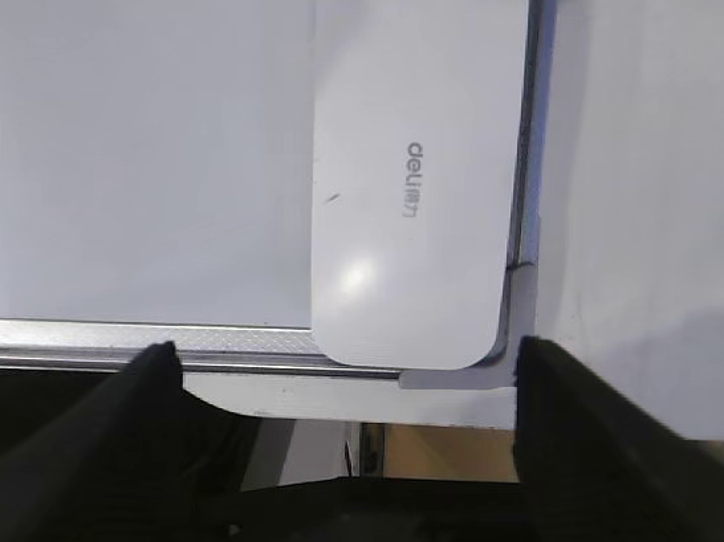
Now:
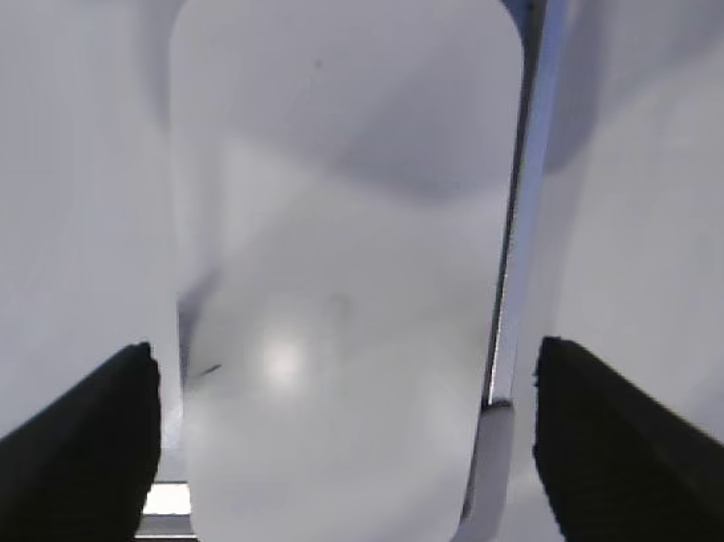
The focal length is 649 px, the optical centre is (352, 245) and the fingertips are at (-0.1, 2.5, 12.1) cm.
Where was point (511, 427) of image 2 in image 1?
[535, 280]
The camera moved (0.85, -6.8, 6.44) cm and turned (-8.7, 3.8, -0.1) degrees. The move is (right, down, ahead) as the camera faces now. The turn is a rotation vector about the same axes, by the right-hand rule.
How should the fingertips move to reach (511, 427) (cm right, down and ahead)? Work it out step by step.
In image 1: (535, 280)
Lens distortion: small
Without the rotation = (535, 280) rotated by (8.7, -3.8, 0.1) degrees = (490, 182)
Shift in y = 182 - 427 = -245 px
Pixels from centre = 182 - 245 = -63 px
Depth = (focal length × move down - pixels from centre × move ahead) / shift = (649 × (-6.8) - (-63) × 6.44) / (-245) = (-4413.2 - (-405.72)) / (-245) = -4007.48 / (-245) = 16.4 cm
Right of the camera = (x - centre x) × depth / focal length = (511 - 352) × 16.4 / 649 = 4.0 cm
Down from the camera = (y - centre y) × depth / focal length = (427 - 245) × 16.4 / 649 = 4.6 cm
Offset = (right, down, depth) - fingertips = (4.0, 4.6, 16.4) - (-0.1, 2.5, 12.1) = (4.1, 2.1, 4.3) cm
If I closed now, would that point be between the fingertips? no
